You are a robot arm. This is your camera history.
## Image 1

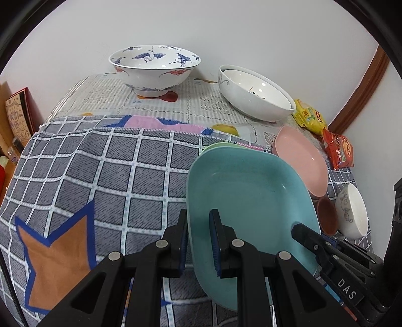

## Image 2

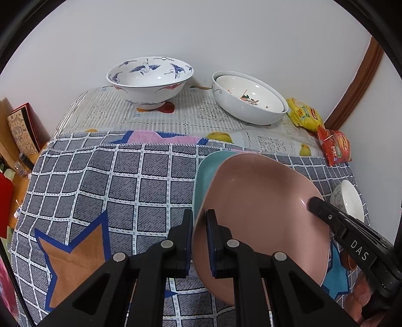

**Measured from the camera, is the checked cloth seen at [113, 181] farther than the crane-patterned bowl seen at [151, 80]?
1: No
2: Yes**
1: No

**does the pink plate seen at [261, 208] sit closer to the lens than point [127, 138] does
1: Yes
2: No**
1: Yes

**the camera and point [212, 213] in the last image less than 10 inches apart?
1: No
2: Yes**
2: Yes

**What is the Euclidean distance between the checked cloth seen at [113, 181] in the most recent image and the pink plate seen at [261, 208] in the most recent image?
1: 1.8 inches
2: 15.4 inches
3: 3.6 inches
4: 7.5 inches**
4: 7.5 inches

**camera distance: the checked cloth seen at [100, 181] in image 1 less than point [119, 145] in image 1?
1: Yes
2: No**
1: Yes

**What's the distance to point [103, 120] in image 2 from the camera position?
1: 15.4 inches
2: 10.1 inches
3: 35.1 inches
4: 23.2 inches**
2: 10.1 inches

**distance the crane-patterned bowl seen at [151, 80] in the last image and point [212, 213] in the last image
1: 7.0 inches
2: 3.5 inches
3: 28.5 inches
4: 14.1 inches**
4: 14.1 inches

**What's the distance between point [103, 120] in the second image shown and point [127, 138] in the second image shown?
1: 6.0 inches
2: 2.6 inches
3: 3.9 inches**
3: 3.9 inches

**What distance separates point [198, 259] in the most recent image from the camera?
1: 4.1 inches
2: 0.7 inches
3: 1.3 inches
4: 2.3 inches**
1: 4.1 inches

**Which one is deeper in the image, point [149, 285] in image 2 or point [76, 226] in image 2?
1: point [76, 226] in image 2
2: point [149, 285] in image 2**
1: point [76, 226] in image 2

